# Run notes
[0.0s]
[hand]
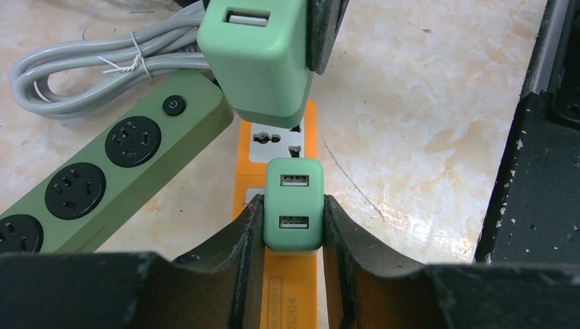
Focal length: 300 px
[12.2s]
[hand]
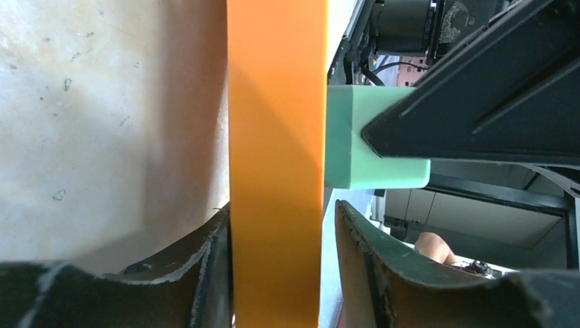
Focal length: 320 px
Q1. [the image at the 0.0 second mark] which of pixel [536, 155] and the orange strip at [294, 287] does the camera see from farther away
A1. It would be pixel [536, 155].

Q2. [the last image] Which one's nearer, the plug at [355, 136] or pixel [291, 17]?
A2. It's pixel [291, 17].

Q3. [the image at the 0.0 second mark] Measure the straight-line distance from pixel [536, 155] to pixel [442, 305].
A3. Approximately 0.231 metres.

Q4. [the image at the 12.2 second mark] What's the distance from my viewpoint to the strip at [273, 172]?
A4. 0.110 metres, roughly.

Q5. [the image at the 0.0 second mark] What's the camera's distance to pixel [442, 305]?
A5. Maybe 0.036 metres.

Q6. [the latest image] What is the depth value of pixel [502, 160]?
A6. 0.112 metres or so.

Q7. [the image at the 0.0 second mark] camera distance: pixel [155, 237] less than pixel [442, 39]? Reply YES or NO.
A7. YES.

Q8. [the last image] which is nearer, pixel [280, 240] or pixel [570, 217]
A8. Pixel [280, 240] is nearer.

